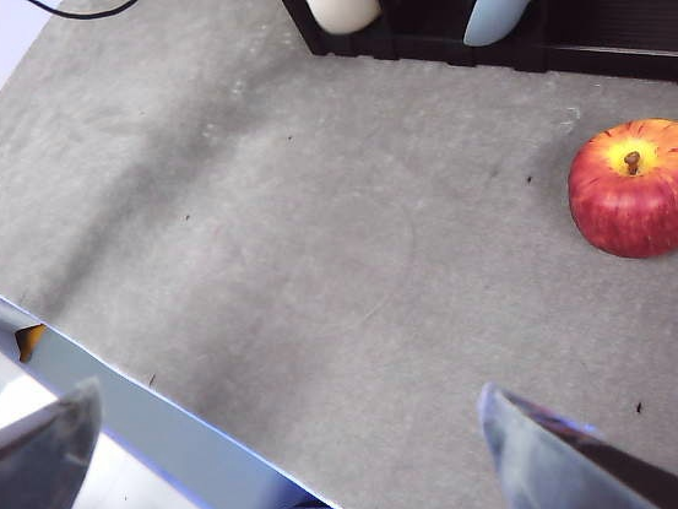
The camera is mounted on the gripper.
Input: Please say if the apple is on the left or right of the tool.
Output: Right
Input: From the tips of the fingers, how far forward along the approach axis is the apple in metres?
Output: 0.184 m
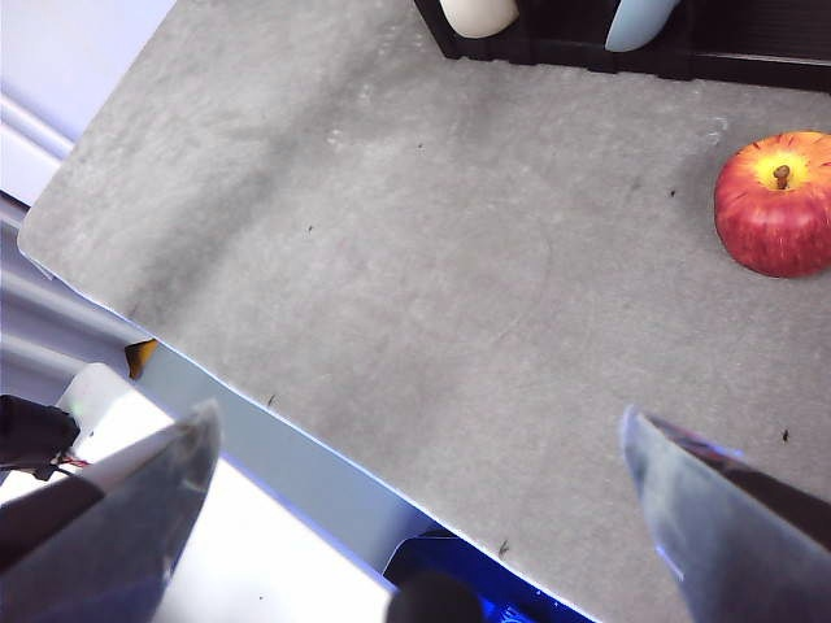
Input: Please say if the apple near (774, 184) is on the left or right of the tool.
Output: Right
Input: From the tips of the fingers, how far forward along the approach axis is the apple near (774, 184) in metres?
Output: 0.185 m
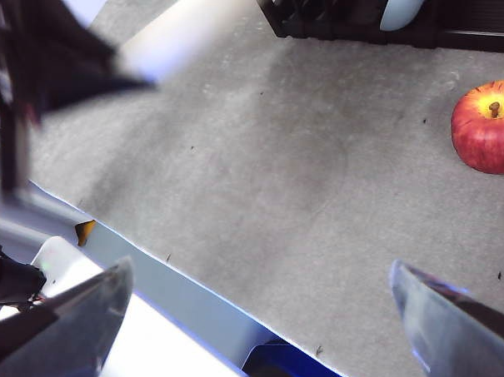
Input: Please say if the apple is on the left or right of the tool.
Output: Right
Input: From the tips of the fingers, how far forward along the approach axis is the apple in metres?
Output: 0.183 m
